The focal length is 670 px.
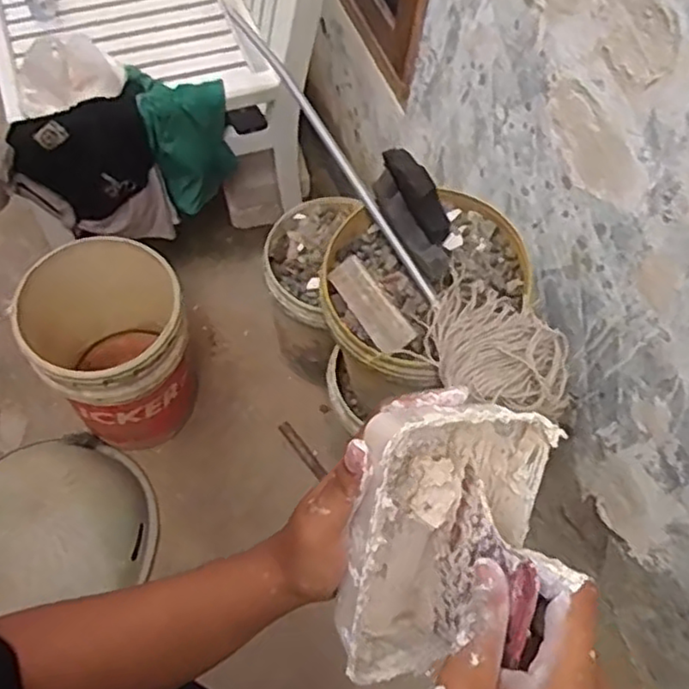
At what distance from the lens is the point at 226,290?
1996 millimetres

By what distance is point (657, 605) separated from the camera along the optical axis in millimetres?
1063

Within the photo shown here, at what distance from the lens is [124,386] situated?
127.7 cm

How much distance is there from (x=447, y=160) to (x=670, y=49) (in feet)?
1.961

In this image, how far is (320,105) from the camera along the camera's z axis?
6.361 ft

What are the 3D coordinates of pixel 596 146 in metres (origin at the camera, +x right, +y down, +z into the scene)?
(0.338, -0.265, 0.913)

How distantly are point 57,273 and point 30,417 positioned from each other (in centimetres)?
46.5

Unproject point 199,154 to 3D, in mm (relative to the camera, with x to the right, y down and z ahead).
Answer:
(-339, -445, 1567)

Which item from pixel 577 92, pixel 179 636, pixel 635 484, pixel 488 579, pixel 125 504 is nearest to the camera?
pixel 488 579

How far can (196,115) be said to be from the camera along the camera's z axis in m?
1.508

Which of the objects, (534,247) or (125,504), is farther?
(125,504)

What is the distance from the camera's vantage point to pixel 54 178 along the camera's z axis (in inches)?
57.15

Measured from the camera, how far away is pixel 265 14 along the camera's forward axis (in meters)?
1.611

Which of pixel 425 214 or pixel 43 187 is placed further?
pixel 43 187

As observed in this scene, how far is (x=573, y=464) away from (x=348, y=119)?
44.34 inches

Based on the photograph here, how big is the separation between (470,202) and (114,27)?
4.338 ft

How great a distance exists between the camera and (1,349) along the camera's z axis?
1.723 meters

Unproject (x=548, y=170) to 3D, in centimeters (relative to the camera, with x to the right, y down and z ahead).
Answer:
(31.1, -26.5, 103.8)

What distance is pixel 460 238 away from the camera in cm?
104.9

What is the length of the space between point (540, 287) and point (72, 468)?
40.55 inches

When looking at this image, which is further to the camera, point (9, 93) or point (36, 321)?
point (9, 93)

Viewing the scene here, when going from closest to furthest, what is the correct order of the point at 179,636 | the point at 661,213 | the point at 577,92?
the point at 179,636 → the point at 661,213 → the point at 577,92

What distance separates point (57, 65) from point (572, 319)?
4.372ft
